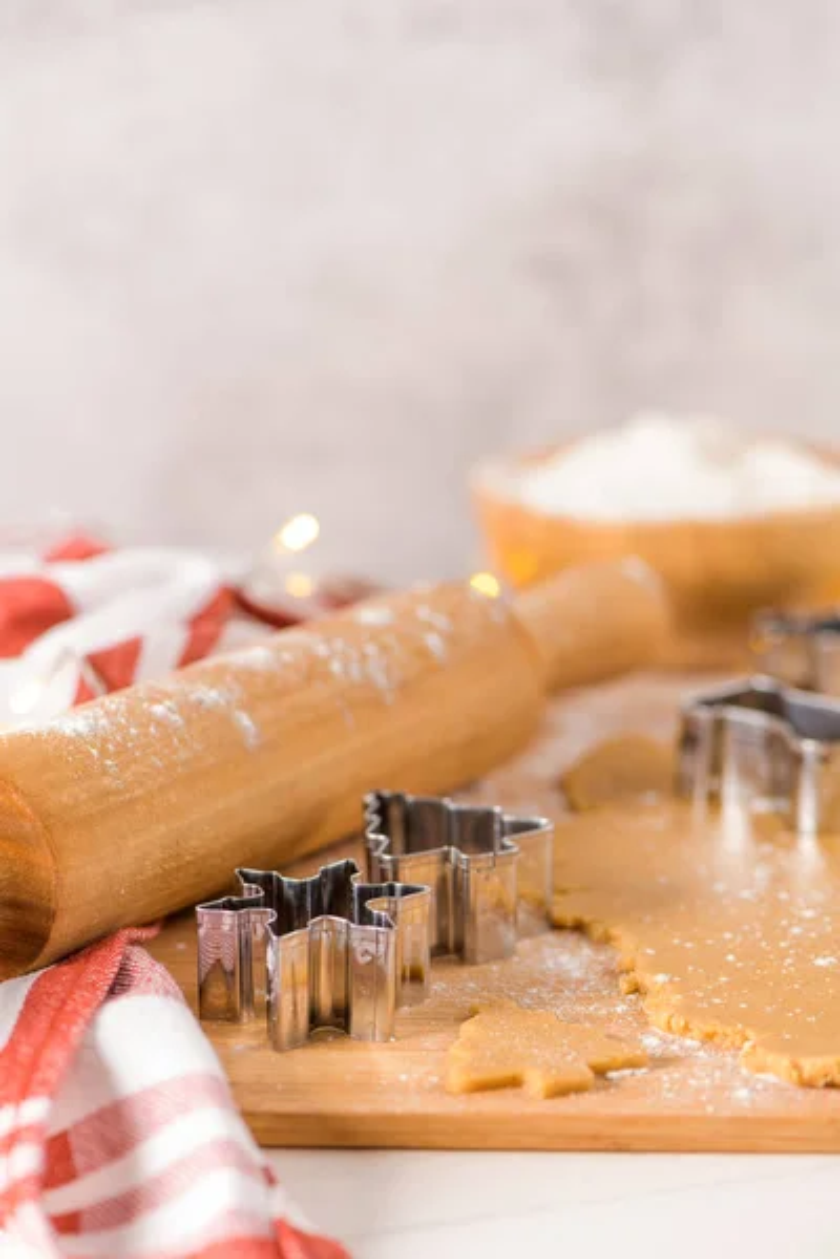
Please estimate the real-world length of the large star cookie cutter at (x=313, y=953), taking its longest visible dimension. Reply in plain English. Tip to tip, the large star cookie cutter at (x=313, y=953) measures about 43mm.
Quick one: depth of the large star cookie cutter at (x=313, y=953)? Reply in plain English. From the viewpoint of this photo, the large star cookie cutter at (x=313, y=953) is 472mm away.
